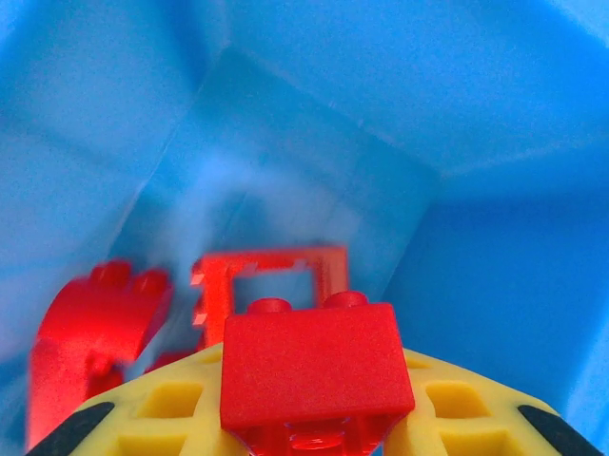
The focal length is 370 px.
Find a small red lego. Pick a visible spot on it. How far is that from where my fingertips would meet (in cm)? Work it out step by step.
Where the fingertips would meet: pixel (314, 368), depth ≈ 9.3 cm
Small red lego: pixel (316, 380), depth ≈ 5.8 cm
Forward = object depth - fingertip depth = 5.8 - 9.3 = -3.5 cm
Right of the fingertips ≈ 0.0 cm
Down from the fingertips ≈ -1.1 cm
Total distance = √(forward² + right² + down²) = √((-3.5)² + 0.0² + (-1.1)²) = 3.7 cm
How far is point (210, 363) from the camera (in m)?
0.08
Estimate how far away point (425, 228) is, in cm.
18.2
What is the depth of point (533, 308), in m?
0.11
